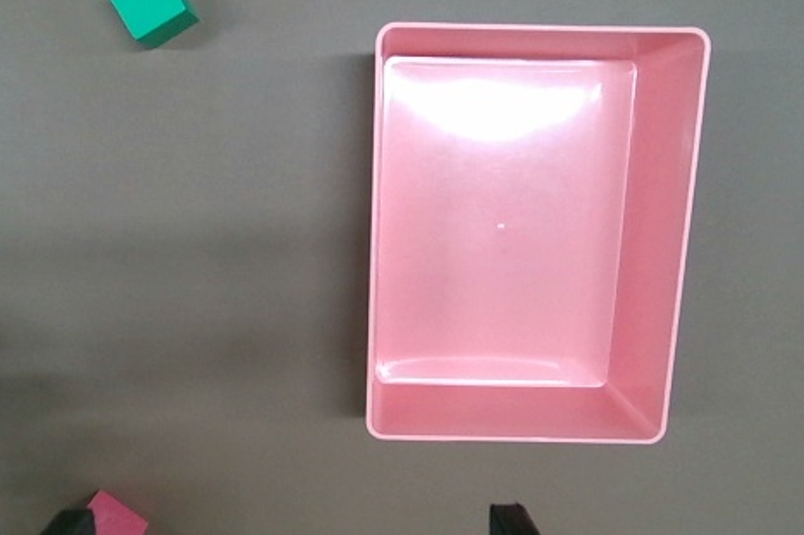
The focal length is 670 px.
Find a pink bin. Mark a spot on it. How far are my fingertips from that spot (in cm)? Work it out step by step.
Where the fingertips would meet: at (294, 515), depth ~ 16.4 cm
Pink bin: at (670, 219), depth ~ 51.6 cm
Forward = object depth - fingertip depth = 51.6 - 16.4 = 35.2 cm
Right of the fingertips ~ 27.0 cm
Down from the fingertips ~ -10.1 cm
Distance = sqrt(forward**2 + right**2 + down**2) = sqrt(35.2**2 + 27.0**2 + (-10.1)**2) = 45.5 cm
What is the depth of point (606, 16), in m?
0.56
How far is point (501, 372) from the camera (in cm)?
62.8
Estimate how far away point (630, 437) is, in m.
0.53
